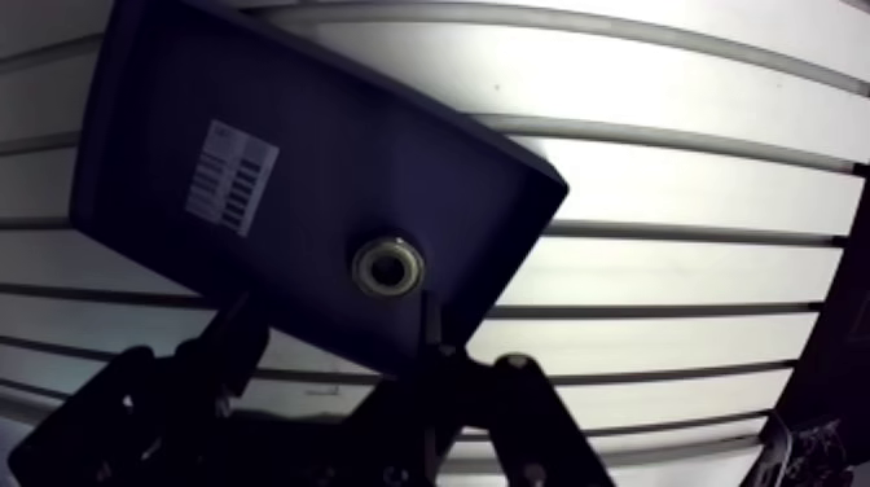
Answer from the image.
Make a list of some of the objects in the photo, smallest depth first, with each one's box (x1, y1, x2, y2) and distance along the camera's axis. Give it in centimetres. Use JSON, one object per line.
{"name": "dark blue plastic tray", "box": [71, 0, 567, 373], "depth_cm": 21.6}
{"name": "metal ring", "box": [352, 237, 425, 298], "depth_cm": 23.8}

